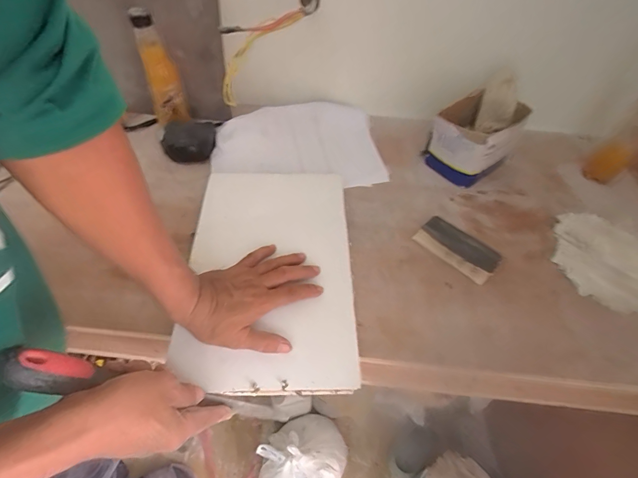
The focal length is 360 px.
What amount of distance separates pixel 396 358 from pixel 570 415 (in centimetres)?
52.3

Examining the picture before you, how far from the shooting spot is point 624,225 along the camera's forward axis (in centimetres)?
55.9

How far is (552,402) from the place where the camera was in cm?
48.7

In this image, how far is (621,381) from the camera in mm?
422

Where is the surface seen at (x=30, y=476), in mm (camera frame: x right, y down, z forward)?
(-178, 147, 225)

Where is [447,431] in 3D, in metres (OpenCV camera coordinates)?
(0.345, 0.518, 0.979)

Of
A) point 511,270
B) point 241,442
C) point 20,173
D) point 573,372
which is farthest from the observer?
point 241,442

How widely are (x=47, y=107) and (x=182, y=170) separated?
42.8cm

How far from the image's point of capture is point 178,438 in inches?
12.26

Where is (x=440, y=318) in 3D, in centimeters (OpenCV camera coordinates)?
(15.2, 10.0, 45.6)

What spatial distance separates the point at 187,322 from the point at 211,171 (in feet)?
0.950

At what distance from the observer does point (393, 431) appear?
1.029 metres

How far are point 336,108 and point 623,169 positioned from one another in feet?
1.722

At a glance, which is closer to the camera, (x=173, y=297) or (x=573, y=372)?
(x=173, y=297)

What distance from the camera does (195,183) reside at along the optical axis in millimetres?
589

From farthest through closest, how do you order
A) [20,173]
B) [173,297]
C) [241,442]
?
[241,442]
[173,297]
[20,173]

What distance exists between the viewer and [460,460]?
0.850m

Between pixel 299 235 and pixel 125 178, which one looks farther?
pixel 299 235

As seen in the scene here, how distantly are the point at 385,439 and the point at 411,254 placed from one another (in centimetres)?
74.9

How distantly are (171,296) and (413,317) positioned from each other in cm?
28.6

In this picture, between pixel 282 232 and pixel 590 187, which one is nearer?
pixel 282 232

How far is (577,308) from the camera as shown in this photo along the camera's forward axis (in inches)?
18.78

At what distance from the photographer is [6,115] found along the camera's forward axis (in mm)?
199
